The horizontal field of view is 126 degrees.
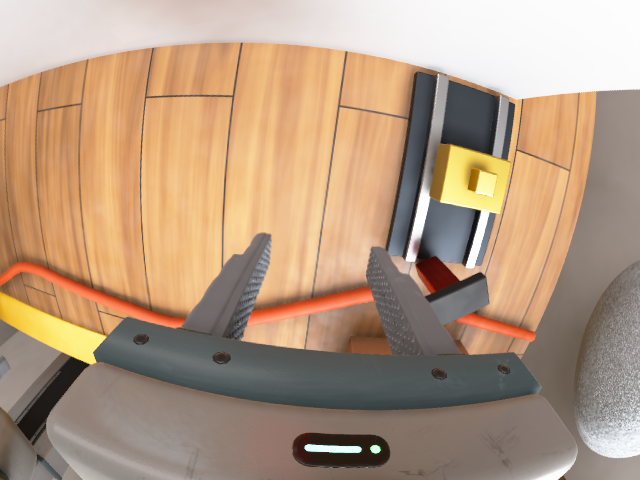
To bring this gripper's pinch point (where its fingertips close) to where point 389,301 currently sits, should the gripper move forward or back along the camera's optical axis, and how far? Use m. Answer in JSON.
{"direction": "back", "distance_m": 0.063}

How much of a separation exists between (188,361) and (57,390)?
3.468 feet

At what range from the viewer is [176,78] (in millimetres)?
281

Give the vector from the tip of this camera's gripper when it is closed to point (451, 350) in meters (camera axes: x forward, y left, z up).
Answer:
(-0.112, -0.050, -0.031)

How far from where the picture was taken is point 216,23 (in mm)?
212

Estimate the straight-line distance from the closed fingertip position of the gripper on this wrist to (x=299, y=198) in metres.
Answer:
0.14

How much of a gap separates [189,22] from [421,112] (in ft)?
0.86

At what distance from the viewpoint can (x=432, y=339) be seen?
10.2 centimetres

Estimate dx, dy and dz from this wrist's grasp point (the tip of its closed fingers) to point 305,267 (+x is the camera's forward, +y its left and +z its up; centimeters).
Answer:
(15.1, 1.8, -2.3)

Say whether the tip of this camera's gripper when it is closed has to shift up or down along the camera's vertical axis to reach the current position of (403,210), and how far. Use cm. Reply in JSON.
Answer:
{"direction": "up", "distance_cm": 4.5}

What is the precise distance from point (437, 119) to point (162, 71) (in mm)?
328

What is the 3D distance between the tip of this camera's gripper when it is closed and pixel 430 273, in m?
0.16

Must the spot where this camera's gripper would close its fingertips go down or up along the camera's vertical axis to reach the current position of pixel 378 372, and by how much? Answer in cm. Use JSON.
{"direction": "down", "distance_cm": 2.4}

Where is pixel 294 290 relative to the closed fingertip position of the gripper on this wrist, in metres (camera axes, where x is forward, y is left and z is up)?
(0.162, 0.033, -0.054)

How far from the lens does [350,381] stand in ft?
0.22

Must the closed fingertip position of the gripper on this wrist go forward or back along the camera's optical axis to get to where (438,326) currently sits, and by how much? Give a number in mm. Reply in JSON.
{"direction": "back", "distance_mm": 96}

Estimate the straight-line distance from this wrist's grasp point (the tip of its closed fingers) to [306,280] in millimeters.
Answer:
163

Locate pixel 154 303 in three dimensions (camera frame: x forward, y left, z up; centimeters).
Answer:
(37.8, 24.7, -9.5)

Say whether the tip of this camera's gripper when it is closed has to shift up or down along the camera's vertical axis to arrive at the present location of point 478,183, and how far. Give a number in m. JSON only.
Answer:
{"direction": "up", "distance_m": 0.066}

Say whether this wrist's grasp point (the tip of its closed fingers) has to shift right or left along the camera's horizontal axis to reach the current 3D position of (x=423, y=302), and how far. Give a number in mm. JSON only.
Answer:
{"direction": "right", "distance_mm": 50}
